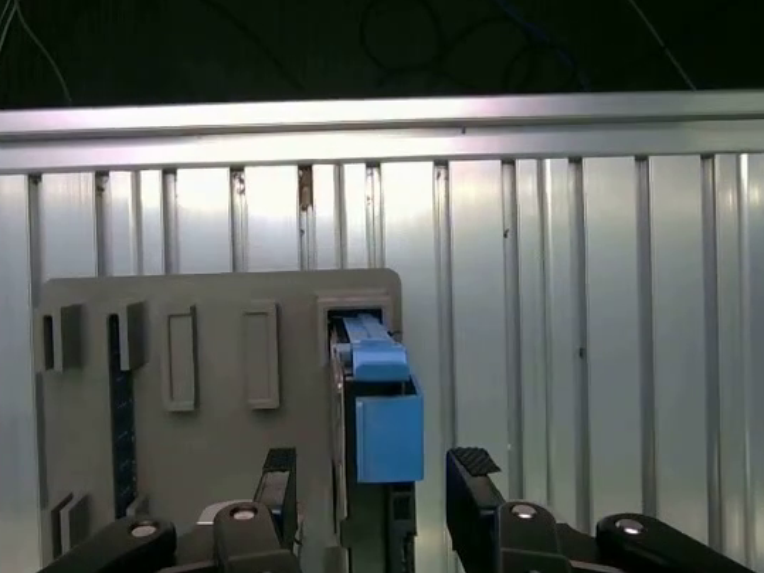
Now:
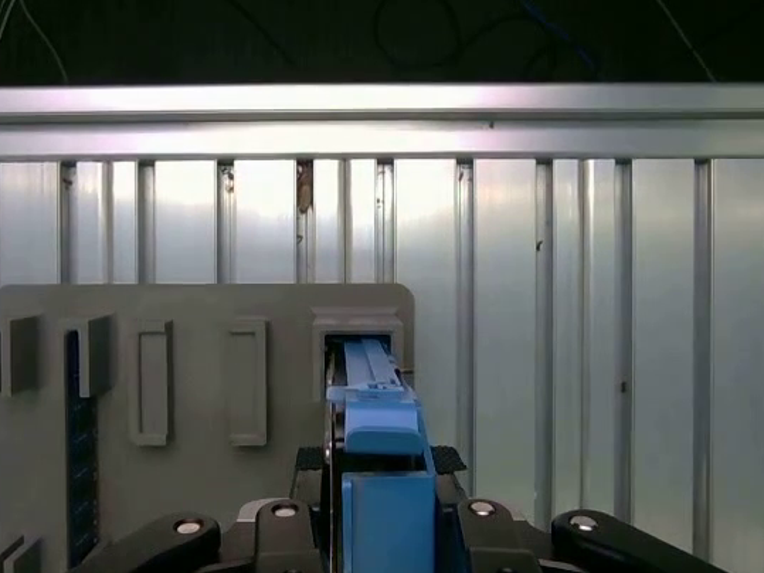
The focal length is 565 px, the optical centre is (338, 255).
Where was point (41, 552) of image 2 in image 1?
[89, 505]
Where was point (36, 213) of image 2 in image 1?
[75, 216]
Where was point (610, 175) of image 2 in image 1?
[564, 171]
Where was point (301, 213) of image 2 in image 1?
[302, 210]
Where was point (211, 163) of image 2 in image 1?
[225, 170]
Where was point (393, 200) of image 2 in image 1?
[381, 198]
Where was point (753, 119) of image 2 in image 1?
[683, 122]
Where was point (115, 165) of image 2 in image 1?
[142, 173]
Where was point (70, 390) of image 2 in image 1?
[112, 365]
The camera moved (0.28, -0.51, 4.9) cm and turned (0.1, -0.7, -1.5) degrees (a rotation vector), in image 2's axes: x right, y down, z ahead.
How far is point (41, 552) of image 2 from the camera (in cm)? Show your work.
Same point in image 1: (89, 505)
Lens distortion: small
Without the rotation = (89, 505) rotated by (-0.1, 0.7, 1.5) degrees = (91, 498)
Shift in y = 498 - 552 = -54 px
Pixels from centre = 498 - 255 = 243 px
Depth = (focal length · move down - pixels from centre · move ahead) / shift = (565 · (-0.51) - 243 · 4.9) / (-54) = (-288.15 - 1190.7) / (-54) = -1478.85 / (-54) = 27.4 cm
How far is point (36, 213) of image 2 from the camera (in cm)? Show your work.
Same point in image 1: (75, 216)
Lens distortion: small
Without the rotation = (75, 216) rotated by (-0.1, 0.7, 1.5) degrees = (84, 210)
Shift in x = 84 - 36 = 48 px
Pixels from centre = 84 - 338 = -254 px
Depth = (focal length · move right - pixels from centre · move ahead) / shift = (565 · 0.28 - (-254) · 4.9) / 48 = (158.2 - (-1244.6)) / 48 = 1402.8 / 48 = 29.2 cm
